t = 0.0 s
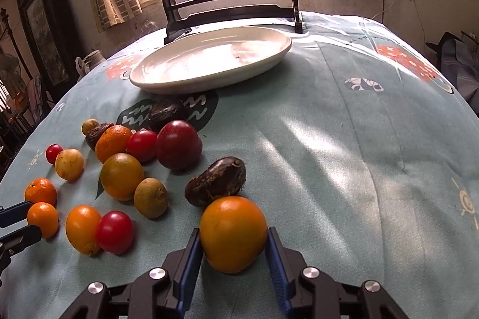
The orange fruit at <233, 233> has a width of 35mm.
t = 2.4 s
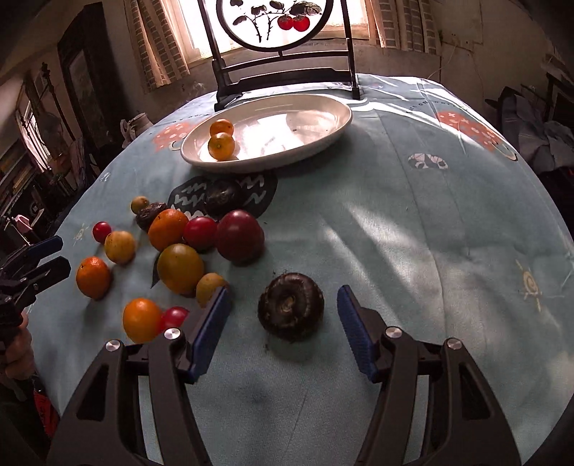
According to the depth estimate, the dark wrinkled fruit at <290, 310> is 121mm from the camera.
